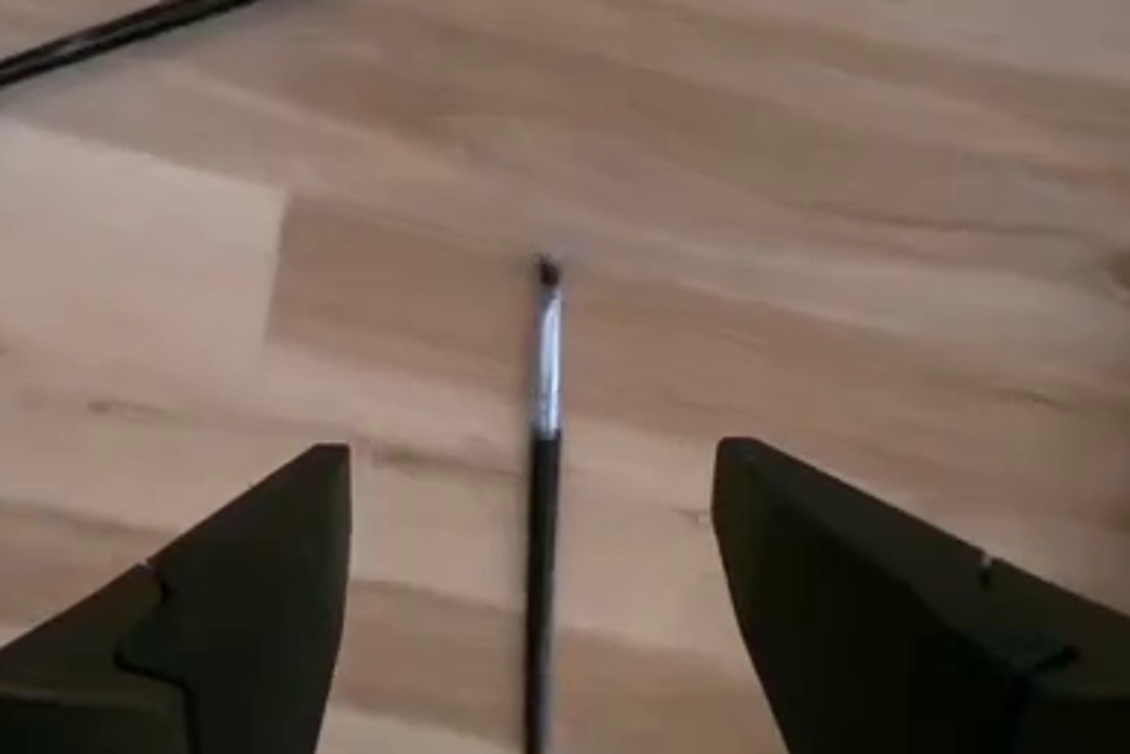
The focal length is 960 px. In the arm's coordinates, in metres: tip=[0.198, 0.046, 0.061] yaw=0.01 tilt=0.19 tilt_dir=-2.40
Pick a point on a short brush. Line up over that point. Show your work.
Short brush: at (535, 514)
Where the gripper would land: (578, 232)
Offset right in the image ≈ -0.005 m
Offset up in the image ≈ -0.063 m
Image right, in the arm's axes = (cos(yaw), sin(yaw)) = (cos(0.01), sin(0.01)) = (1.000, 0.010)
Image up, in the arm's axes = (-sin(yaw), cos(yaw)) = (-0.010, 1.000)
Move = offset right * image right + offset up * image up = -0.005 * (1.000, 0.010) + (-0.063) * (-0.010, 1.000) = (-0.004, -0.063) m
Target = tip + move = (0.198, 0.046) + (-0.004, -0.063) = (0.194, -0.017) m
Distance to move = sqrt((-0.004)^2 + (-0.063)^2) = 0.063 m
Lined up before moving (within 0.02 m)? 0.063 >= 0.02, so no
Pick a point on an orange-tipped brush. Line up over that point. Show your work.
Orange-tipped brush: at (115, 33)
Where the gripper would land: (578, 232)
Offset right in the image ≈ -0.080 m
Offset up in the image ≈ 0.034 m
Image right, in the arm's axes = (cos(yaw), sin(yaw)) = (cos(0.01), sin(0.01)) = (1.000, 0.010)
Image up, in the arm's axes = (-sin(yaw), cos(yaw)) = (-0.010, 1.000)
Move = offset right * image right + offset up * image up = -0.080 * (1.000, 0.010) + 0.034 * (-0.010, 1.000) = (-0.080, 0.033) m
Target = tip + move = (0.198, 0.046) + (-0.080, 0.033) = (0.118, 0.079) m
Distance to move = sqrt((-0.080)^2 + 0.033^2) = 0.087 m
Lined up before moving (within 0.02 m)? 0.087 >= 0.02, so no
